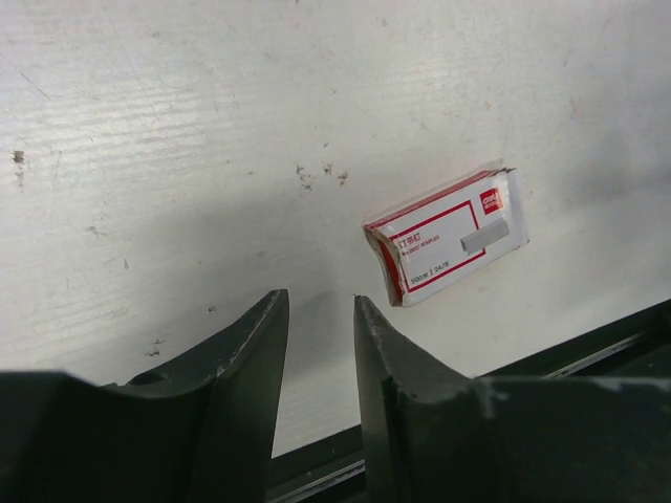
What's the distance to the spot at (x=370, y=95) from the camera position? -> 17.1 cm from the camera.
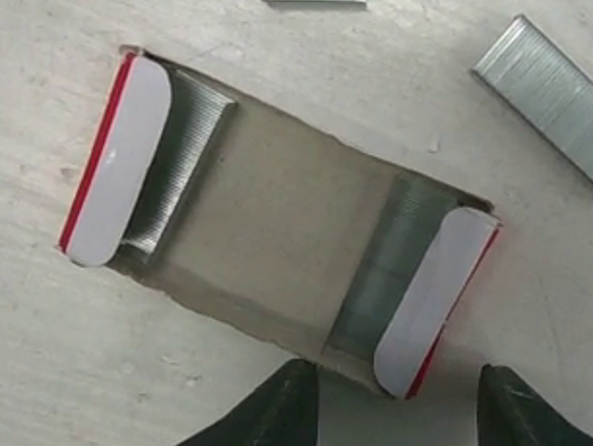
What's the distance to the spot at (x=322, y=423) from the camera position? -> 15.2 cm from the camera.
